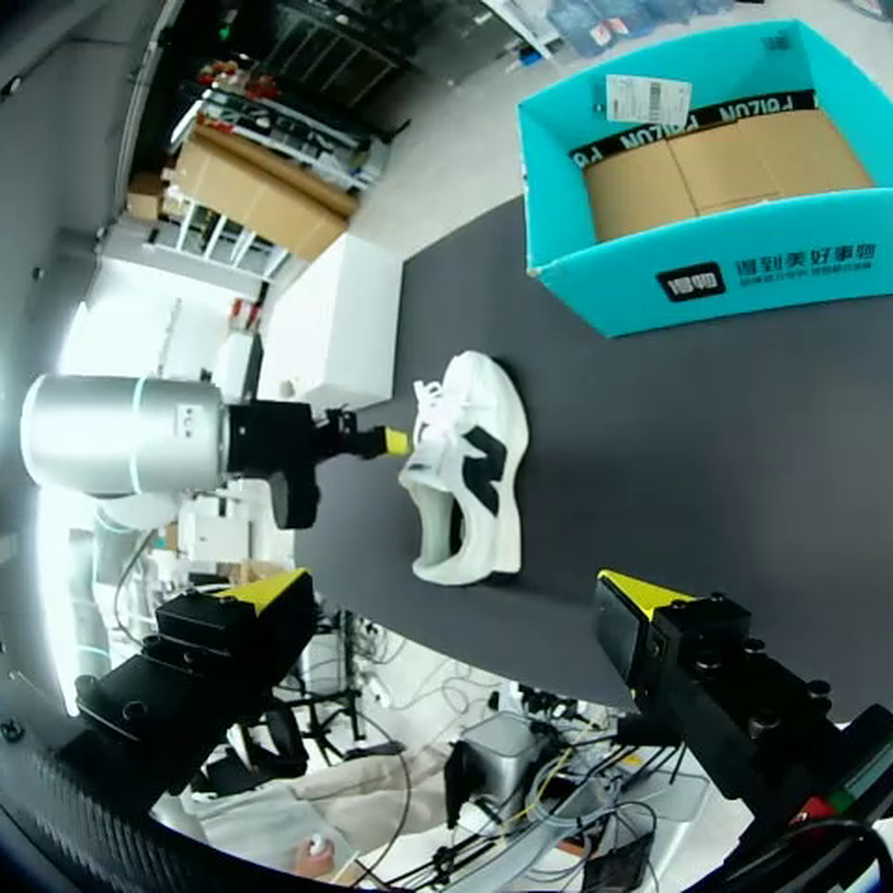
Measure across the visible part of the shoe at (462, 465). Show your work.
Physical span ~ 28.6 cm
Edges: (455, 585), (469, 351)
Apparent span = sqrt((469 - 455)**2 + (585 - 351)**2) = 234 px
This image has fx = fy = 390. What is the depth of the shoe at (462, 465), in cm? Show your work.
Depth = focal length * physical span / apparent span = 390 * 28.6 / 234 = 47.7 cm
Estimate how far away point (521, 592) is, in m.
0.443
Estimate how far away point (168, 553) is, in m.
3.355
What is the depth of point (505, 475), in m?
0.462
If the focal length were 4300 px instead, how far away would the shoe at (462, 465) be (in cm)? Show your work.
Depth = focal length * physical span / apparent span = 4300 * 28.6 / 234 = 525.6 cm
